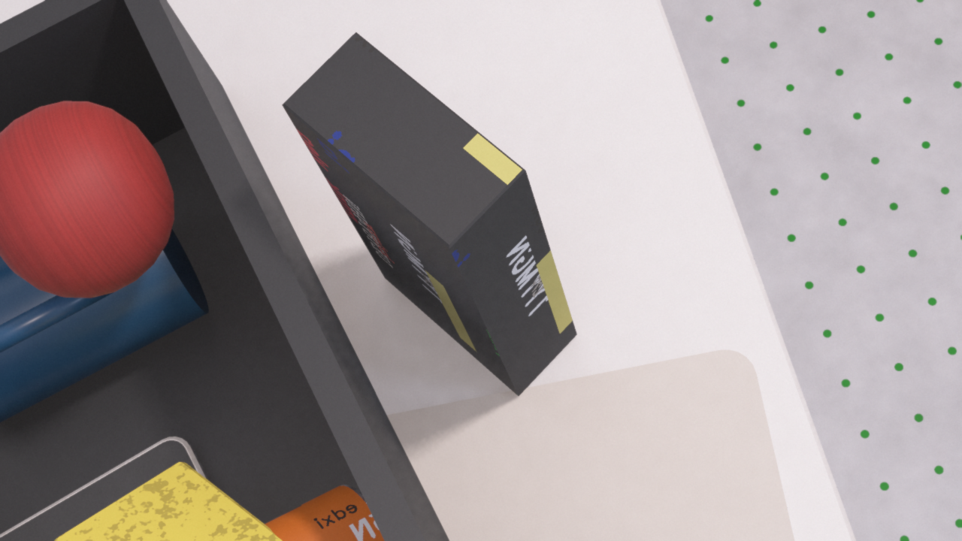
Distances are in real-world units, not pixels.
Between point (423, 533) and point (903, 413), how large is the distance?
888 millimetres

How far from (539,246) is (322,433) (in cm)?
16.0

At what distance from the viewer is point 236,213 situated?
0.63 metres

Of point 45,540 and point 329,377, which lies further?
point 45,540

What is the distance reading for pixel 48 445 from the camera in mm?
735

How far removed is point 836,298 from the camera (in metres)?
1.43

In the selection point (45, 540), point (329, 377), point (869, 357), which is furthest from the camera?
point (869, 357)

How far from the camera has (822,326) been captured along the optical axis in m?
1.43

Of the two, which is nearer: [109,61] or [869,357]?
[109,61]

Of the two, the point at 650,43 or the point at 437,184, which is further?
the point at 650,43

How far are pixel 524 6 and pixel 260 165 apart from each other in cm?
14.7

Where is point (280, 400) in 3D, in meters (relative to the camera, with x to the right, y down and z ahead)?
(-0.088, 0.057, 0.726)

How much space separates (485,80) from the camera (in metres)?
0.77

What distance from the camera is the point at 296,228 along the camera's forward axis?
759 millimetres

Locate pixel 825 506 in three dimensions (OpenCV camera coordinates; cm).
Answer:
(14.2, 9.7, 67.7)

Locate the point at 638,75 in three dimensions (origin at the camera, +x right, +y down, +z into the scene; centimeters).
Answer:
(7.3, -9.0, 76.0)

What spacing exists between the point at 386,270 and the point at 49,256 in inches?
6.21

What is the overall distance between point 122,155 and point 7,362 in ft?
0.41

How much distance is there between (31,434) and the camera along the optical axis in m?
0.74

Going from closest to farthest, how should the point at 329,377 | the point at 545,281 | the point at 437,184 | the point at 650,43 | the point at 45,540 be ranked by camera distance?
the point at 437,184
the point at 329,377
the point at 545,281
the point at 45,540
the point at 650,43

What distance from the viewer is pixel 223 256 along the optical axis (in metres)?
0.76

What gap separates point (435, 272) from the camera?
61.4 cm

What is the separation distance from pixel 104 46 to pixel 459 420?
22.1 centimetres
